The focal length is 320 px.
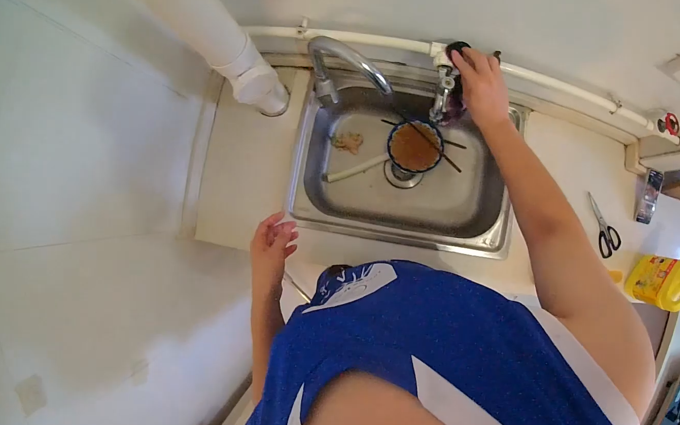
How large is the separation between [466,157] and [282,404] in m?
0.781

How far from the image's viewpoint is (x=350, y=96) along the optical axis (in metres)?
0.796

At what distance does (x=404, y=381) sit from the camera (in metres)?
0.190

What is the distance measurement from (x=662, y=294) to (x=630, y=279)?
16.3cm

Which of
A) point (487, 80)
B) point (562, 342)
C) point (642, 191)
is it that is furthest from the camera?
point (642, 191)

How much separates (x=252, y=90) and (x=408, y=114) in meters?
0.429

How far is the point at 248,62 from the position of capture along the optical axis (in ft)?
1.619

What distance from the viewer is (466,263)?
670 mm

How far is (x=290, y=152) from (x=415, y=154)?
0.330 m

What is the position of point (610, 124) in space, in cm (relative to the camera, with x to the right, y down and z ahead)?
(70.4, -24.6, 58.0)

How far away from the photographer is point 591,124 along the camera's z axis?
60.4 cm

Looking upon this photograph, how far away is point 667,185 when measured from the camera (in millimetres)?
557

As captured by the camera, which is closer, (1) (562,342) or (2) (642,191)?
(1) (562,342)

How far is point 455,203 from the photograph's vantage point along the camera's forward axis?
80.1 cm

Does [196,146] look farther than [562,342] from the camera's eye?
Yes

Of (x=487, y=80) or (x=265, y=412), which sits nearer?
(x=265, y=412)

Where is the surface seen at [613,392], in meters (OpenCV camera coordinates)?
(0.168, 0.116, 0.117)

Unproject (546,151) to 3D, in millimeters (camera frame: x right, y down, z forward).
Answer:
(503, -156, 645)

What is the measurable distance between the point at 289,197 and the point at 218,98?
0.340 m

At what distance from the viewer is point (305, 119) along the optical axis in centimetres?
73.4

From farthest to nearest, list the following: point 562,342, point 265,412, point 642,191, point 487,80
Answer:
point 642,191 → point 487,80 → point 265,412 → point 562,342

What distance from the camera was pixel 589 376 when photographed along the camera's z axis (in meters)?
0.137

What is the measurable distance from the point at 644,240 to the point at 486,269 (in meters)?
0.553
